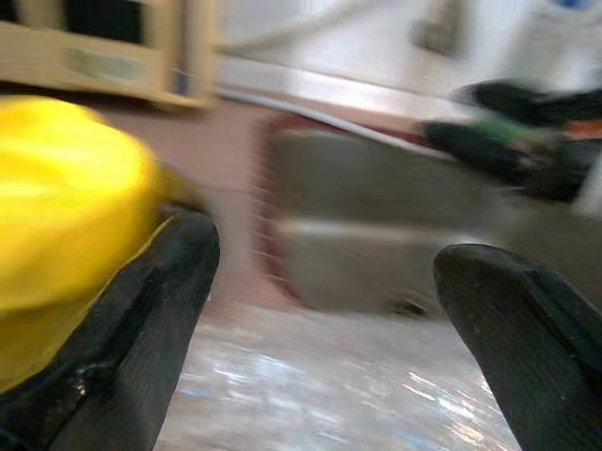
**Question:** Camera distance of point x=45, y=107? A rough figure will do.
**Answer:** 196 millimeters

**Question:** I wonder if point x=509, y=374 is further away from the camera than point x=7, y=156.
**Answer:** no

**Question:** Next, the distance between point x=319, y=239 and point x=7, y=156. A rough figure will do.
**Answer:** 388 millimeters

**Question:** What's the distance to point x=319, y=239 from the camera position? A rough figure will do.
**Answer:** 515 millimeters

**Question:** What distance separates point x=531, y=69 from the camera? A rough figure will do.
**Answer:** 479 millimeters

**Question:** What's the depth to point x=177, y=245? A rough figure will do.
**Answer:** 81 millimeters

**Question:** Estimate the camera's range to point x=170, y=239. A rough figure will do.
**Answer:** 83 millimeters

